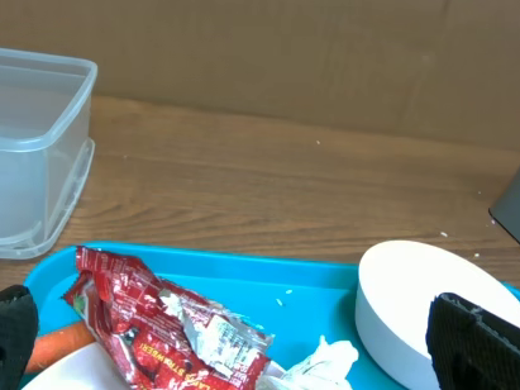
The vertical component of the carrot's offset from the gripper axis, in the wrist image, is 12 cm down.
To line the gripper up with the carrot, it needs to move 10 cm to the left.
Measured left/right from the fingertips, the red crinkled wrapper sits 6 cm to the left.
